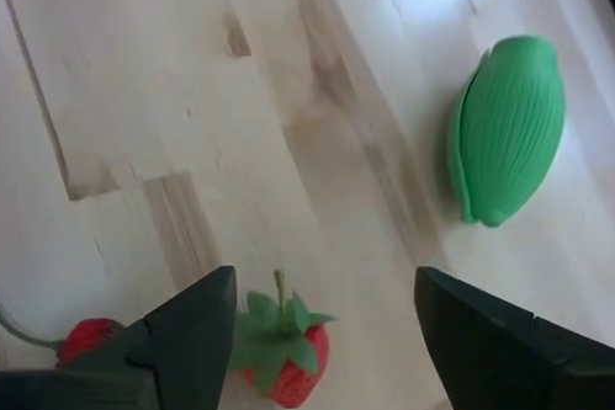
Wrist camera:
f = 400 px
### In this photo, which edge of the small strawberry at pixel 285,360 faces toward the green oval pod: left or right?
right

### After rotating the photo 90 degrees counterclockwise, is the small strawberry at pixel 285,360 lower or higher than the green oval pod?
lower

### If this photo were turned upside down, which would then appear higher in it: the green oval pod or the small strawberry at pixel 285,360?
the small strawberry

